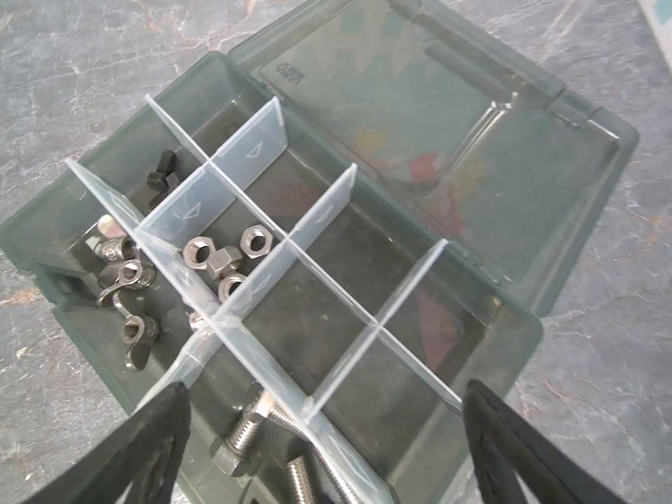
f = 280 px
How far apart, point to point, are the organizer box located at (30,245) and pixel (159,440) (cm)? About 20.5 cm apart.
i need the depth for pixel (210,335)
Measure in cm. Pixel (210,335) sits about 17.0 cm away.
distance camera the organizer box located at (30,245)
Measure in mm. Looks like 190 mm.
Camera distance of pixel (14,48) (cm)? It's 27.0 cm away.
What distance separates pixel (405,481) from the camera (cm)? Maybe 18.2 cm.
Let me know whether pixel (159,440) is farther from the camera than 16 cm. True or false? False.
